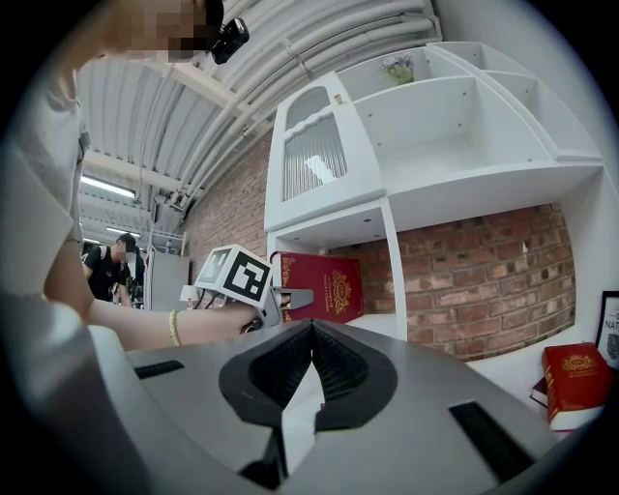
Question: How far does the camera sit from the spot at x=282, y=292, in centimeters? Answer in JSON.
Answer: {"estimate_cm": 22.2}

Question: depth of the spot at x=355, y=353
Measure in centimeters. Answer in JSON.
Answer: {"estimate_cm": 6.2}

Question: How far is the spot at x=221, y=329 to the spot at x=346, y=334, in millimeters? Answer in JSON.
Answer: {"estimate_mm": 173}

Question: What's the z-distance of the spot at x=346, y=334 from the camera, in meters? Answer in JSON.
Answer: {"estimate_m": 0.081}

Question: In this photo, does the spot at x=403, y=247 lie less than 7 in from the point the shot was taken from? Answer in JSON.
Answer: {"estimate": false}

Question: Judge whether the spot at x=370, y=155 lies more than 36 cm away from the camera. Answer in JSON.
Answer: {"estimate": false}

